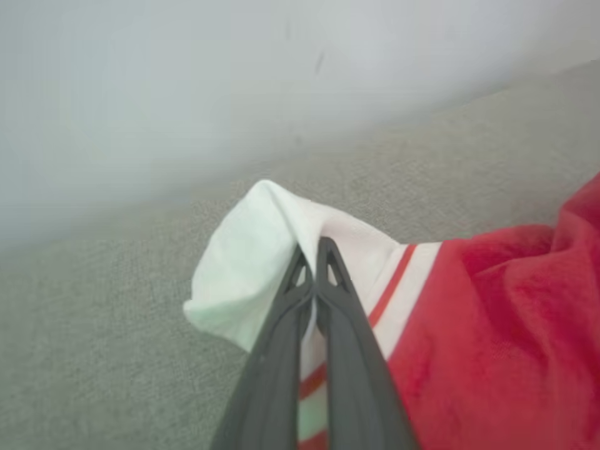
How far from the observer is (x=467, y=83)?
1.471 ft

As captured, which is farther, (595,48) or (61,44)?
(595,48)

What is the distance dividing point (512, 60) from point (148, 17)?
1.662 feet

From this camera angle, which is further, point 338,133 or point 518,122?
point 338,133

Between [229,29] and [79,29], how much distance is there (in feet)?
0.37

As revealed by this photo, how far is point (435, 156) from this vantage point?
226 mm

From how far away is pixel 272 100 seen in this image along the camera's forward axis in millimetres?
333

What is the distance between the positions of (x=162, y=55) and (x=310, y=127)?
179 millimetres

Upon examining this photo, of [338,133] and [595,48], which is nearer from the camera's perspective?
[338,133]

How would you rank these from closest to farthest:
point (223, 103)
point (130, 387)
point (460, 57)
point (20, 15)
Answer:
point (130, 387)
point (20, 15)
point (223, 103)
point (460, 57)

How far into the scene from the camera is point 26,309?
0.500 feet

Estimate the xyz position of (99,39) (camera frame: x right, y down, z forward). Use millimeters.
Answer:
(-151, -140, 232)

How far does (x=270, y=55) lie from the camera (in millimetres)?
300

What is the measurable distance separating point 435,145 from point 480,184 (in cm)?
5.1

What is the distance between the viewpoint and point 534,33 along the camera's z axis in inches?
17.00

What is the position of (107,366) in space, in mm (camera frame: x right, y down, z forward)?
(-85, 63, 132)

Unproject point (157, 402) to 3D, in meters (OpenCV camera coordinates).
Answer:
(-0.059, 0.073, 0.122)

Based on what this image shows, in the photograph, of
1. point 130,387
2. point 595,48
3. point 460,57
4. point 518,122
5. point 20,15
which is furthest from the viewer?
point 595,48

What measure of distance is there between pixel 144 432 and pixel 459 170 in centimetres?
23.5

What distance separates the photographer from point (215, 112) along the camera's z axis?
314 mm

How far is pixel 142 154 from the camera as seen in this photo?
31.0 cm

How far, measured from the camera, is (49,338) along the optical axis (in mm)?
141

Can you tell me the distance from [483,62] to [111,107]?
480 millimetres
